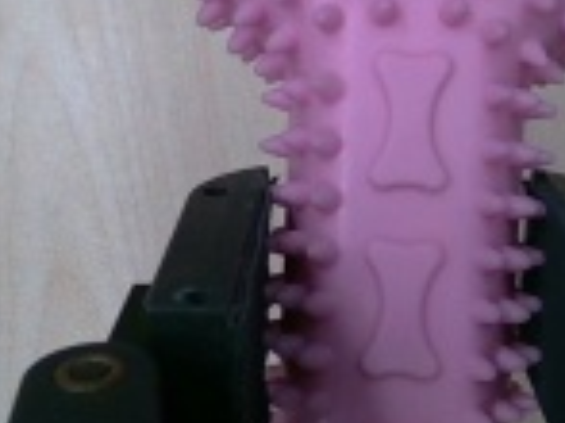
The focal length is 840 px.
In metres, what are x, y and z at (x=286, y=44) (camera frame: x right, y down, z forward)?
(0.000, -0.016, 0.081)

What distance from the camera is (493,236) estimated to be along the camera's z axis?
0.079 m

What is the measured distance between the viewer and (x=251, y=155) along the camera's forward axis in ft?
0.554

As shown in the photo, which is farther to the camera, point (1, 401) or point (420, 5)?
point (1, 401)

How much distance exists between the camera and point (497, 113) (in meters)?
0.079

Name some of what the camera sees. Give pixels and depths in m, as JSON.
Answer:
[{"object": "pink spiked rubber bone toy", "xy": [405, 174], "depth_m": 0.078}]

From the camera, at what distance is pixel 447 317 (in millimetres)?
78

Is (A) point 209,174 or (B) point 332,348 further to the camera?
(A) point 209,174

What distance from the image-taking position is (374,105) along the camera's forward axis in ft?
0.259

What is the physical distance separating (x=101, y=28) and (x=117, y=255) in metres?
0.047

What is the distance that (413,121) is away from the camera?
0.257 feet

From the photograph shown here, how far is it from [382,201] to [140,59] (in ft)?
0.349

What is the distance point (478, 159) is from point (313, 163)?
0.016 metres

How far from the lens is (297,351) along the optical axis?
82 mm

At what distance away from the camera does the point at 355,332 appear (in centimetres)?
8.0

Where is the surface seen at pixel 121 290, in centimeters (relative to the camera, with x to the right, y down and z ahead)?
(-3.2, 1.6, 17.0)
